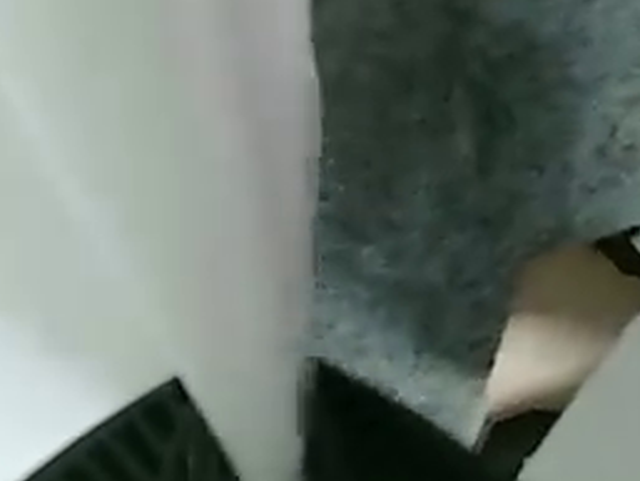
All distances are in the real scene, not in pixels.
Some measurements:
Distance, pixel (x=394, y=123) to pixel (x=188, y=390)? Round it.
Looks like 0.05 meters.
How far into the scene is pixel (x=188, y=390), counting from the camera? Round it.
It's roughly 0.14 meters from the lens.
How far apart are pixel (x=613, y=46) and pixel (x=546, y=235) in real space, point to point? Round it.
My estimate is 0.03 meters.
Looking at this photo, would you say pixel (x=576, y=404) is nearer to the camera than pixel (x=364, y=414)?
No
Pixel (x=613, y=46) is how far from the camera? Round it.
0.17 meters, roughly.
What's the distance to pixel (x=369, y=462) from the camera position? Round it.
Roughly 0.12 meters from the viewpoint.
